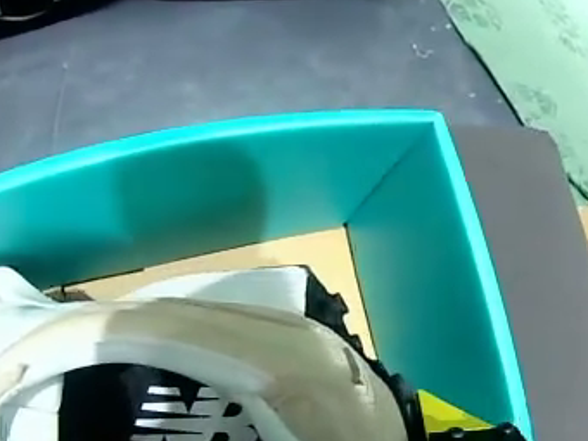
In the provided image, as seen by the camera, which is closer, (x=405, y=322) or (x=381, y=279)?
(x=405, y=322)

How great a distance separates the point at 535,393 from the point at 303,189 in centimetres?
27.7

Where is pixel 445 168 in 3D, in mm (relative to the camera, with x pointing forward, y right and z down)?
(135, 58, -22)

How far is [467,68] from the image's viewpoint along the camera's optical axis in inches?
54.94

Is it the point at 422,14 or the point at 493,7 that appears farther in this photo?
the point at 493,7

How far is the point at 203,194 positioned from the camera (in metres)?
0.162

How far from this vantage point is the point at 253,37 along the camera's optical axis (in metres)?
1.258

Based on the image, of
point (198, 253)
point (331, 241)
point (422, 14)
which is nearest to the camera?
point (198, 253)

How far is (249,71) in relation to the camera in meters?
1.206

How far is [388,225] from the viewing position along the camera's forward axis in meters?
0.193

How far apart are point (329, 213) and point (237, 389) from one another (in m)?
0.166

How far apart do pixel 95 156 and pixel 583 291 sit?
0.420 metres

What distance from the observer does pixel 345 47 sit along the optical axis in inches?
51.32

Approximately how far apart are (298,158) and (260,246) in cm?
11.2

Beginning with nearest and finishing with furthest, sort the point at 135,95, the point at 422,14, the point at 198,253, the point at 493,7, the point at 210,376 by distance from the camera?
the point at 210,376 → the point at 198,253 → the point at 135,95 → the point at 422,14 → the point at 493,7

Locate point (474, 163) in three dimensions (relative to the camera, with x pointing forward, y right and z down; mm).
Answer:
(308, 163, -57)

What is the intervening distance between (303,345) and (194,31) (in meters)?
1.424

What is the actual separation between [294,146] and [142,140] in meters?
0.058

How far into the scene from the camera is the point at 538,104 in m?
1.388

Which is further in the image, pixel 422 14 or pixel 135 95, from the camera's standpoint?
pixel 422 14

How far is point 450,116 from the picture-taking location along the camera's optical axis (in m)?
1.284

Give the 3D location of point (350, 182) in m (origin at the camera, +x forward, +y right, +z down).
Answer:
(0.187, 0.028, -0.020)

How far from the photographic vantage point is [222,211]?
186 mm
